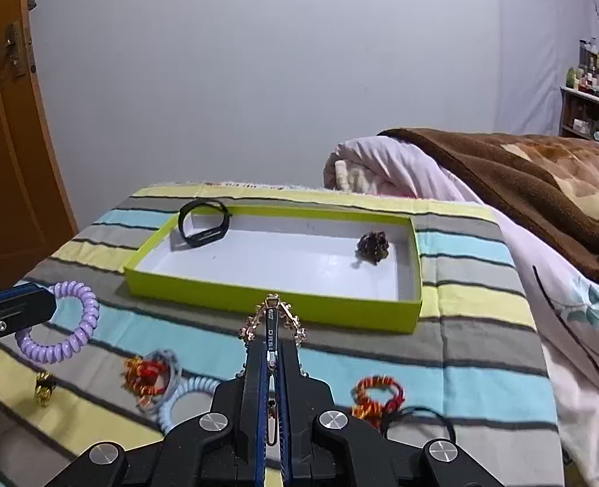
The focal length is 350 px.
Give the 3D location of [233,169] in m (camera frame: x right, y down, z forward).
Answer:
(-0.268, -0.310, 1.426)

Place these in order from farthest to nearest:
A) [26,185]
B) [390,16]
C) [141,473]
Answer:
1. [390,16]
2. [26,185]
3. [141,473]

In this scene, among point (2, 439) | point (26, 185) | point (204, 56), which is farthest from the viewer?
point (204, 56)

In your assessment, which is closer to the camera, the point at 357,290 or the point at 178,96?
the point at 357,290

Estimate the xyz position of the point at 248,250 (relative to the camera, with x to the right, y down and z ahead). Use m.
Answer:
(-0.057, 0.007, 0.398)

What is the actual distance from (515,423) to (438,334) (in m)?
0.103

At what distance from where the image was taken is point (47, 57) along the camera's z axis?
0.962 metres

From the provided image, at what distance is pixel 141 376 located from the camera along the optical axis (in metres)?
0.232

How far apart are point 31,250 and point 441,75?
6.193ft

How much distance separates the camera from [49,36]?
36.33 inches

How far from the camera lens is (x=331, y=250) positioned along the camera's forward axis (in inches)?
15.40

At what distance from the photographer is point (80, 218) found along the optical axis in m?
1.328

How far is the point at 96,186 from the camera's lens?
128.8 cm

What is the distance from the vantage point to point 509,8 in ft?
4.375

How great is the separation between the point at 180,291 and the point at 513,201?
59.9 centimetres

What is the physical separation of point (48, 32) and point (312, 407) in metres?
1.525

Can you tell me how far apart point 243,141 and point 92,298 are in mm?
1300

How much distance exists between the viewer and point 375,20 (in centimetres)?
125.5

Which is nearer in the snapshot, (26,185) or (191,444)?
(191,444)

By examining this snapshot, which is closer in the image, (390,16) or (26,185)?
(26,185)

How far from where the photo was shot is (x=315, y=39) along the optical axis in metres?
1.241

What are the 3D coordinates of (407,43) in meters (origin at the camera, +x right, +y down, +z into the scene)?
(0.494, -0.887, 1.333)

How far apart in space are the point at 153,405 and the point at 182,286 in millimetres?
115
